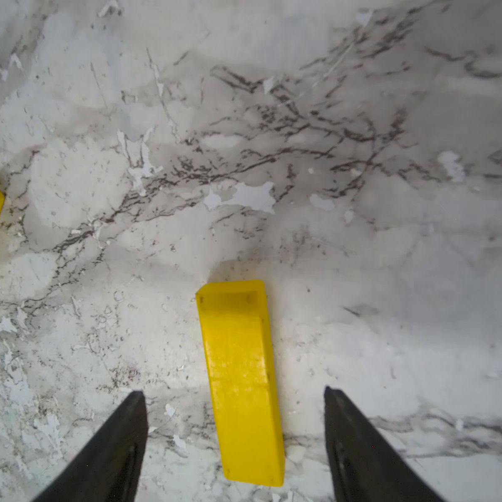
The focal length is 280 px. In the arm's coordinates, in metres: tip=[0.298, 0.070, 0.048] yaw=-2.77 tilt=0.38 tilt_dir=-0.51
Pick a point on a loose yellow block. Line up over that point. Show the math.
Loose yellow block: pixel (241, 382)
Where the gripper would land: (246, 359)
Offset right in the image ≈ -0.002 m
Offset up in the image ≈ -0.011 m
Image right, in the arm's axes = (cos(yaw), sin(yaw)) = (cos(-2.77), sin(-2.77)) = (-0.932, -0.363)
Image up, in the arm's axes = (-sin(yaw), cos(yaw)) = (0.363, -0.932)
Move = offset right * image right + offset up * image up = -0.002 * (-0.932, -0.363) + (-0.011) * (0.363, -0.932) = (-0.002, 0.011) m
Goal = tip + move = (0.298, 0.070) + (-0.002, 0.011) = (0.296, 0.081) m
Distance to move = sqrt((-0.002)^2 + 0.011^2) = 0.011 m
Lined up already (within 0.02 m)? 0.011 < 0.02, so yes
